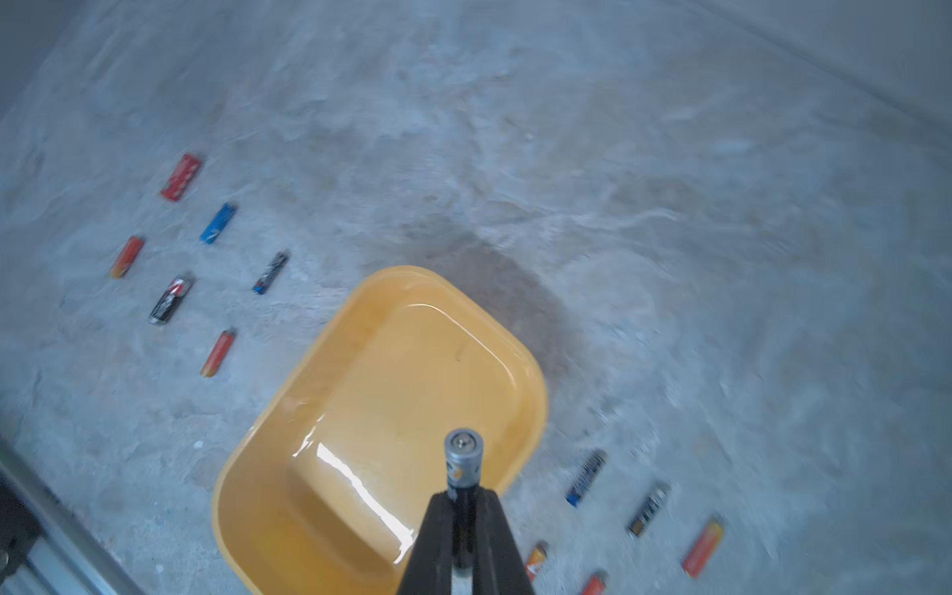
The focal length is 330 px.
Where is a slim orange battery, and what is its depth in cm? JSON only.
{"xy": [226, 339], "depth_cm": 32.5}
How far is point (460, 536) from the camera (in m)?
0.085
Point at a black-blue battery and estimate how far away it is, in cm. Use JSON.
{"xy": [226, 211], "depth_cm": 34.1}
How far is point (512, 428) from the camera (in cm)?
28.4
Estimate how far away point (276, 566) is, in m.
0.273
